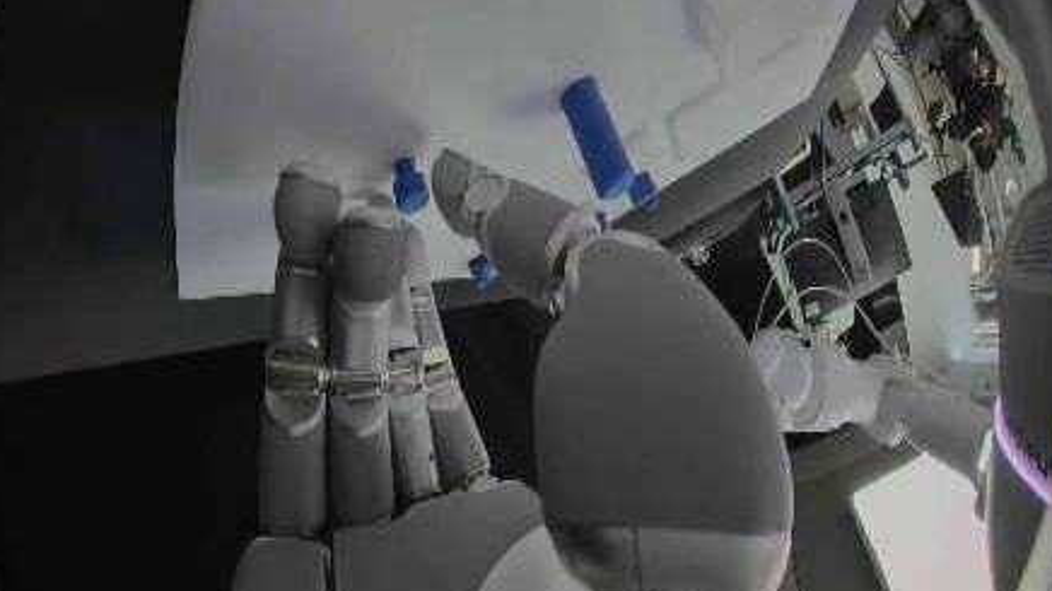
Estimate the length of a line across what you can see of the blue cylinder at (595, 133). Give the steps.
Actual size ≈ 4.1 cm
Opposite edges: (575, 83), (619, 193)
Apparent size = √((619 − 575)² + (193 − 83)²) = 118 px
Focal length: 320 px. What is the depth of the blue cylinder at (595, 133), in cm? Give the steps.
Distance = focal length × actual size ÷ apparent size = 320 × 4.1 ÷ 118 = 11.1 cm
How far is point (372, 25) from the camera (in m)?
0.08
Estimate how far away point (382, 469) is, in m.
0.08
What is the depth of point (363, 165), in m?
0.13
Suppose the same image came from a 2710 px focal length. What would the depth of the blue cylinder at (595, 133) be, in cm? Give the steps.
Distance = focal length × actual size ÷ apparent size = 2710 × 4.1 ÷ 118 = 94.2 cm
